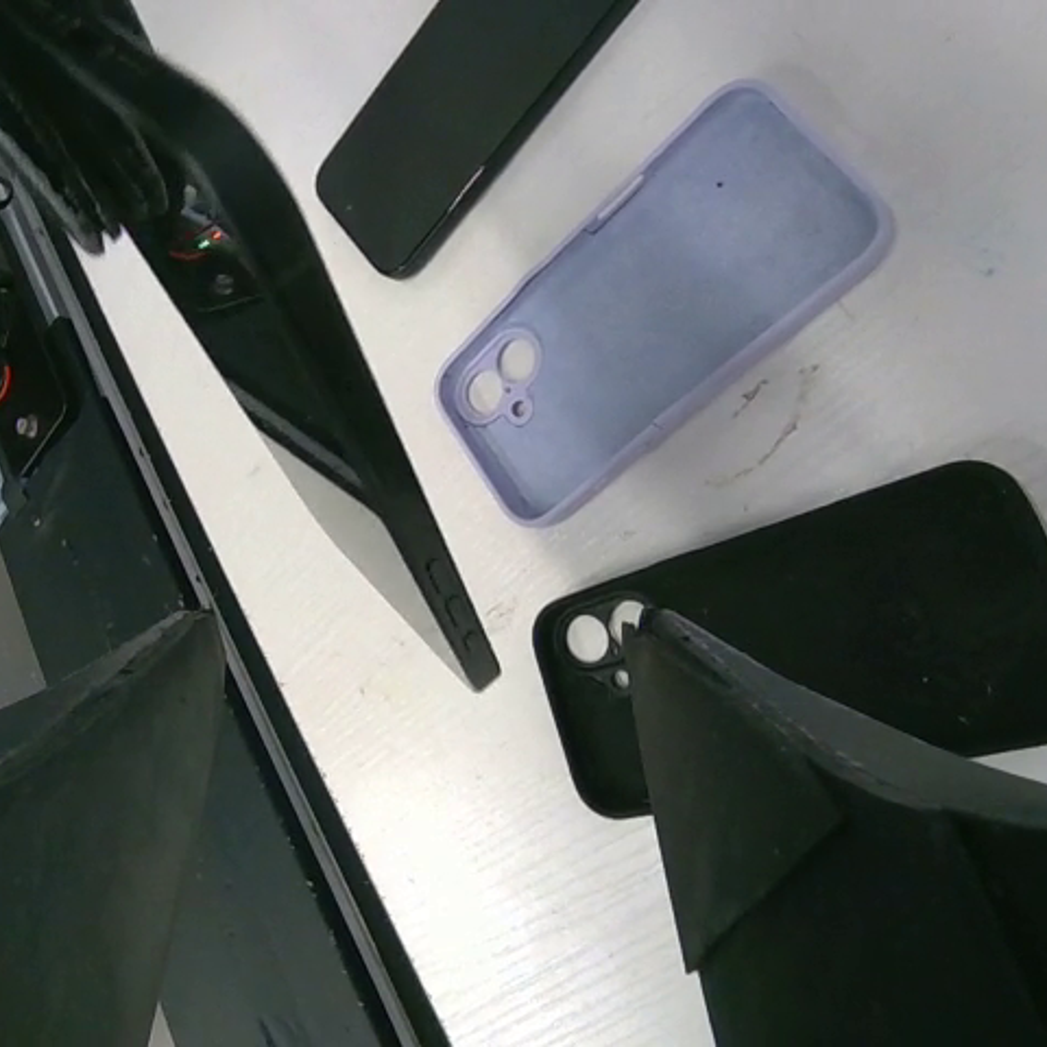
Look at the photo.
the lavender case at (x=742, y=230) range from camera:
0.265 metres
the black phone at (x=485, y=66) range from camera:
0.318 metres
